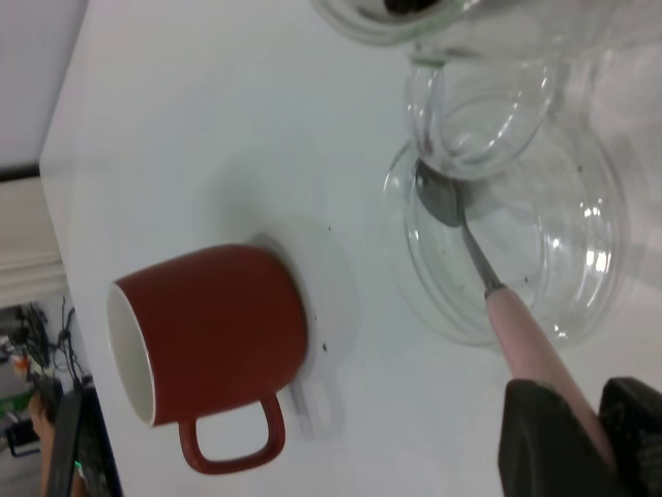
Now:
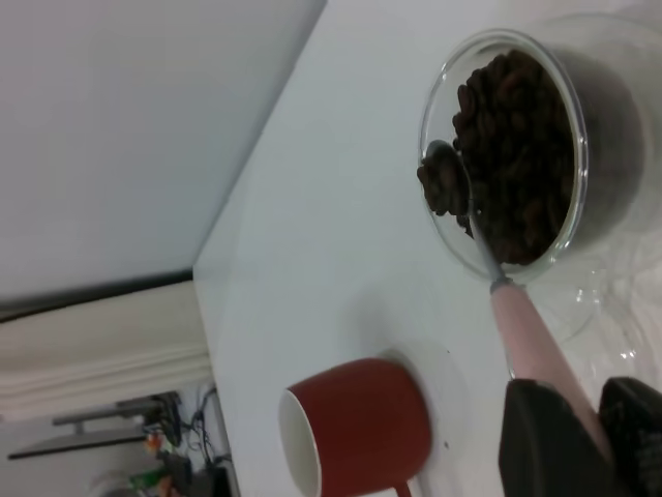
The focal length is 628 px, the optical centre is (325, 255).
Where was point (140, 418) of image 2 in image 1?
[5, 339]
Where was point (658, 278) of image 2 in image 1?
[642, 72]
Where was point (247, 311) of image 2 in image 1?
[97, 204]
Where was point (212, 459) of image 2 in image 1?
[81, 379]
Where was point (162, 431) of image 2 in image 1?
[29, 351]
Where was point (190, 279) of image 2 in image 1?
[37, 175]
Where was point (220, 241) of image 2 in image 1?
[63, 120]
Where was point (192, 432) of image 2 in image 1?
[59, 351]
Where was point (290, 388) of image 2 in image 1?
[117, 282]
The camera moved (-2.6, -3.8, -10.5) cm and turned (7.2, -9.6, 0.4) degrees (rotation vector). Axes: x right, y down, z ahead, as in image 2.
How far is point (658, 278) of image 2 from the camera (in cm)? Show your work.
In image 1: (642, 72)
Lens distortion: small
With the camera's turn undone = (642, 72) rotated by (-7.2, 9.6, -0.4) degrees = (774, 138)
Parallax in y = 138 − 278 = -140 px
Pixels from centre = 138 − 255 = -117 px
Depth = (focal length × move down − pixels from centre × move ahead) ÷ parallax = (628 × (-3.8) − (-117) × (-10.5)) ÷ (-140) = (-2386.4 − 1228.5) ÷ (-140) = -3614.9 ÷ (-140) = 25.8 cm
